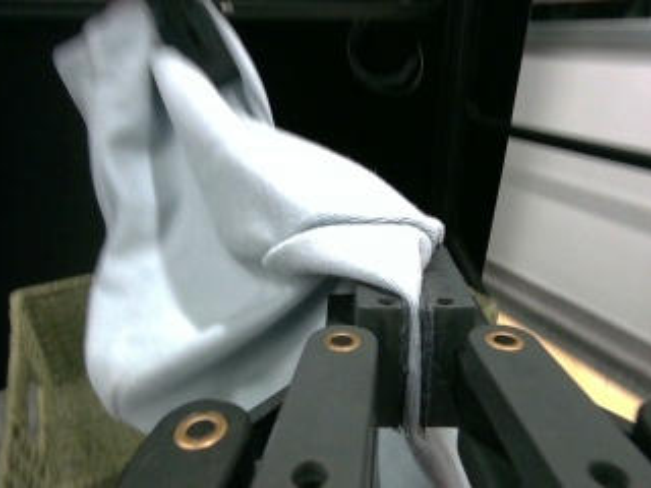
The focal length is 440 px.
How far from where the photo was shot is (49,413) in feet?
1.344

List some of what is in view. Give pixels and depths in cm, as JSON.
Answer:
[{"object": "garment", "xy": [232, 265], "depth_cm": 16.8}]

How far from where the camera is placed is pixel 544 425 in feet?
0.166

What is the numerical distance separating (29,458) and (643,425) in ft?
1.269

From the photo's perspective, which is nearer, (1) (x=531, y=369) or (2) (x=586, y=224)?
(1) (x=531, y=369)

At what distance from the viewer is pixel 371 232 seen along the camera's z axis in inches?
4.02

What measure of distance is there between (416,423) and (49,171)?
111.5 cm

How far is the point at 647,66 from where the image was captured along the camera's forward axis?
111.6 cm

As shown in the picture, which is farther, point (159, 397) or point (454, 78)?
point (454, 78)

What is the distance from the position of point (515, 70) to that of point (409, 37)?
34.2 centimetres

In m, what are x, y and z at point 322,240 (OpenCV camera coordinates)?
(0.000, -0.001, 0.102)

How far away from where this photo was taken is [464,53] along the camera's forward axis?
129.4cm

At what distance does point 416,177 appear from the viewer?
158.5 centimetres

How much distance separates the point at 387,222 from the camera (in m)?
0.106

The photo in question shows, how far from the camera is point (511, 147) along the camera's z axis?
5.163 ft

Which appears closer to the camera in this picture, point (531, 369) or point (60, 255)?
point (531, 369)

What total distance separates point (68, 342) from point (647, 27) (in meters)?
1.432

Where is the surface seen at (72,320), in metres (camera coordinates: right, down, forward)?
(-0.257, 0.078, 0.468)
